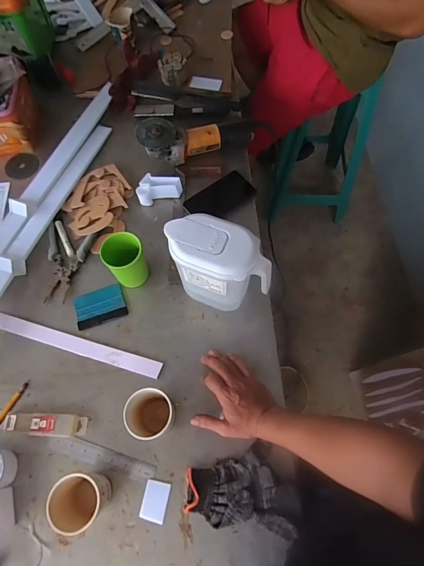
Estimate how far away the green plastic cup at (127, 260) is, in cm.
66.7
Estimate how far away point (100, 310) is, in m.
0.685
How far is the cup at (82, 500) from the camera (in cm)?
51.9
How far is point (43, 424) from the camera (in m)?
0.589
